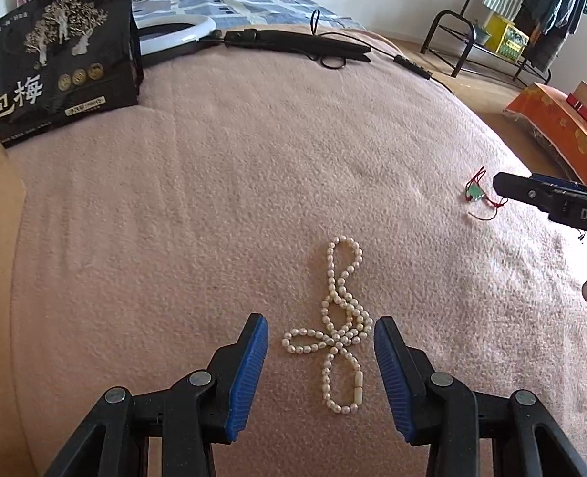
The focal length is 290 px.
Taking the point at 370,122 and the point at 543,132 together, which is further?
the point at 543,132

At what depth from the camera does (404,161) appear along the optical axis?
248 millimetres

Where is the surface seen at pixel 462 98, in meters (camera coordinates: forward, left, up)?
(1.209, -0.853, 0.736)

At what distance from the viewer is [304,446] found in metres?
0.118

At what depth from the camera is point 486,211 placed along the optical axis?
0.763ft

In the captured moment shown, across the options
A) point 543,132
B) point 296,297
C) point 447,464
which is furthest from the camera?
point 543,132

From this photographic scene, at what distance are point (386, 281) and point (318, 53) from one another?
350 millimetres

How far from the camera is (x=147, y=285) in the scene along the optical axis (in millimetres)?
153

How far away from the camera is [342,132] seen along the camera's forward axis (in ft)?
0.838

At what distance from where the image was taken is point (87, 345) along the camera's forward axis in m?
0.126

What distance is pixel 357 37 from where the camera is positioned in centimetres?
44.5

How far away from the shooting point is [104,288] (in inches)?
5.75

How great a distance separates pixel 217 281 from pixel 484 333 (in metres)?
0.180

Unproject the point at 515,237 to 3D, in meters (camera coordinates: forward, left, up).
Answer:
(0.222, -0.210, 0.003)

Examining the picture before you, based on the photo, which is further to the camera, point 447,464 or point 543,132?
point 543,132

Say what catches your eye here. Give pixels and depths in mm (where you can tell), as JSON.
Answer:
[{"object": "pearl necklace", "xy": [336, 328]}, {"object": "pink blanket", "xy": [269, 176], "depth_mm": 211}]

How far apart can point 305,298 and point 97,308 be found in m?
0.124

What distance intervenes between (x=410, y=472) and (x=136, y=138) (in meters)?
0.312
